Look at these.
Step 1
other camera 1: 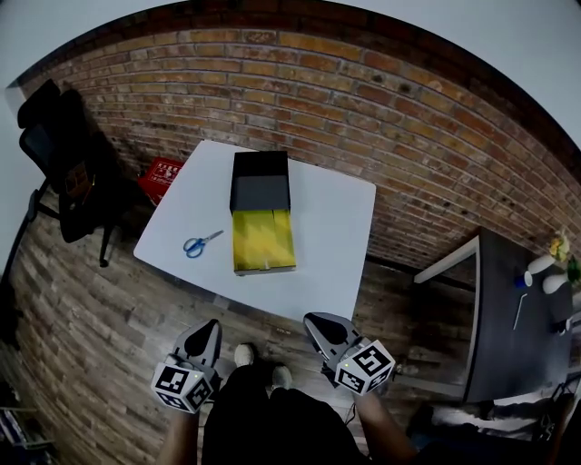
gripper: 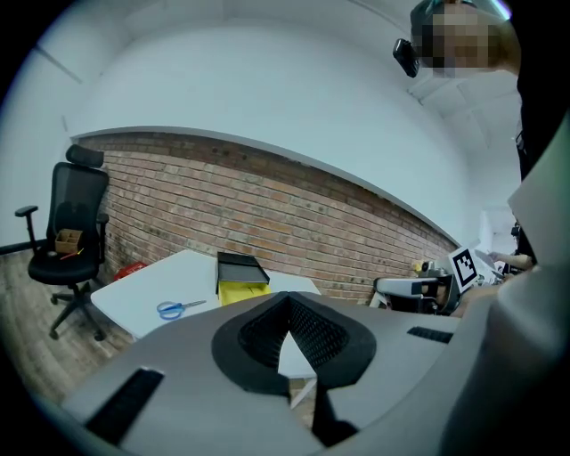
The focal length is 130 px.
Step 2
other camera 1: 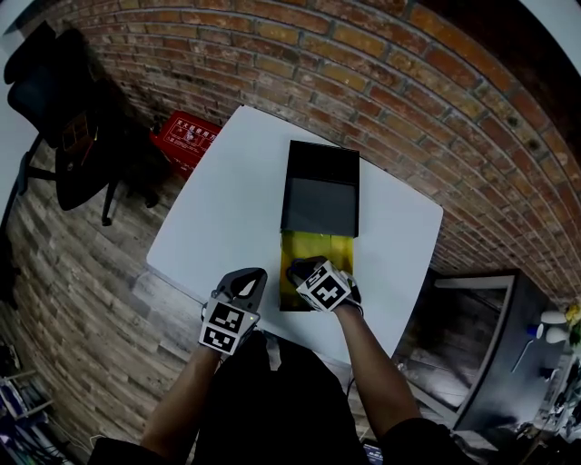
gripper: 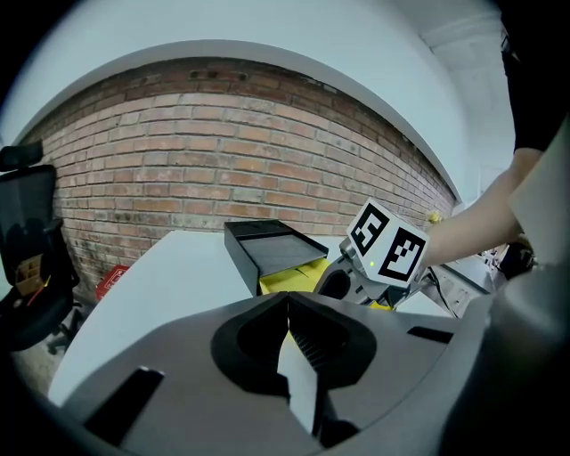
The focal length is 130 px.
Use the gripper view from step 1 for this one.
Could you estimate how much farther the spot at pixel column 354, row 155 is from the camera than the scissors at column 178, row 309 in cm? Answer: Something like 39.7 cm.
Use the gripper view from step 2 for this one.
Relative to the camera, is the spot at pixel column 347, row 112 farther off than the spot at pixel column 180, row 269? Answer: yes
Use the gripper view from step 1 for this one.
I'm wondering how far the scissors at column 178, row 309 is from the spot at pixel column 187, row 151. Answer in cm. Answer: It's about 86.9 cm.
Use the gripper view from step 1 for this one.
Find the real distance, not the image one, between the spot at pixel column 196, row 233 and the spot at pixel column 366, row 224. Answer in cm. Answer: I get 112.6 cm.
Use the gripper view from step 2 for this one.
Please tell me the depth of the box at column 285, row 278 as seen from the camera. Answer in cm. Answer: 31.0 cm or so.
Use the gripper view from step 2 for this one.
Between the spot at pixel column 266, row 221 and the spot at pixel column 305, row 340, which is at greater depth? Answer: The spot at pixel column 266, row 221 is further.
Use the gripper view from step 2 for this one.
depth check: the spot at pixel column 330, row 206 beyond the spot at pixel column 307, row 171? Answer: yes
